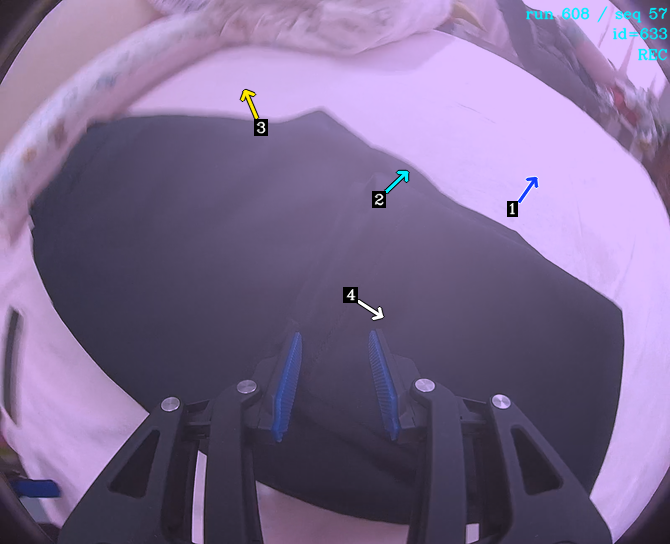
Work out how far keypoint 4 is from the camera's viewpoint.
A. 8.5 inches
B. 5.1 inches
B. 5.1 inches
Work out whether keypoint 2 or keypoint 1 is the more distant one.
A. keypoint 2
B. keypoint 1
B. keypoint 1
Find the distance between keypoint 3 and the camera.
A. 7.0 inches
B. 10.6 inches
B. 10.6 inches
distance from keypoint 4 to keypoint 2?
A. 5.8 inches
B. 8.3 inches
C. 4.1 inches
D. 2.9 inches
C. 4.1 inches
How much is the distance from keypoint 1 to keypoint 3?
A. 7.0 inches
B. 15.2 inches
B. 15.2 inches
